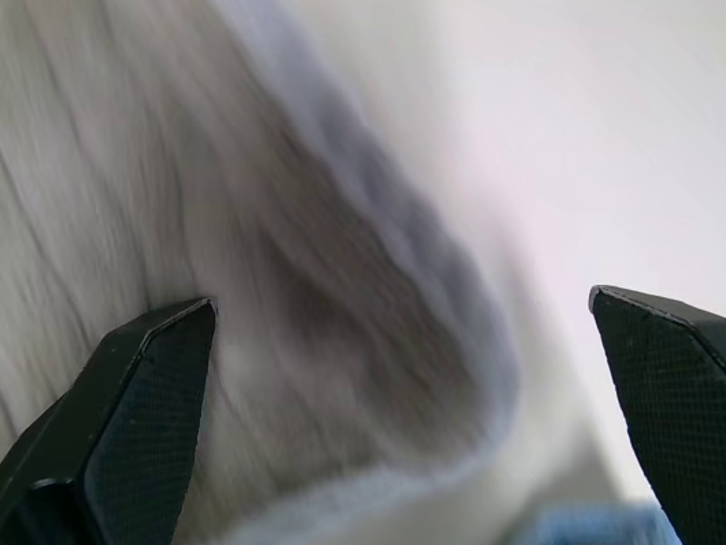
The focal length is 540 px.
Prompt: the depth at the surface at 277,504 (mm)?
Response: Looks like 100 mm.

Prompt: Need the camera-distance difference: the surface at 556,459 minus the surface at 197,75. (Unit: mm)
Response: Looks like 46 mm.

Prompt: quick check: the surface at 411,49 or the surface at 358,408 closer to cam?
Response: It looks like the surface at 358,408 is nearer.

Prompt: The surface at 277,504 from the surface at 30,106, distance (mm)?
Response: That's roughly 82 mm.

Prompt: Estimate how far the surface at 358,408 lies from the surface at 411,49 in the physical scene. (Unit: mm)
Response: They're about 94 mm apart.

